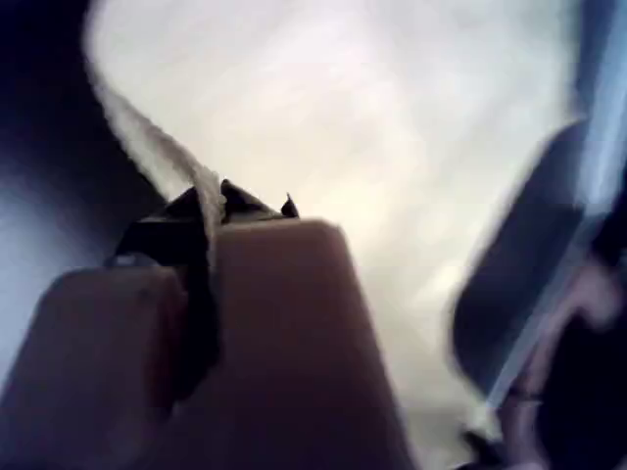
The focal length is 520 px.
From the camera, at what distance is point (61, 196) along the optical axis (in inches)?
7.60

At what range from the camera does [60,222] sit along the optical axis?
0.198 meters
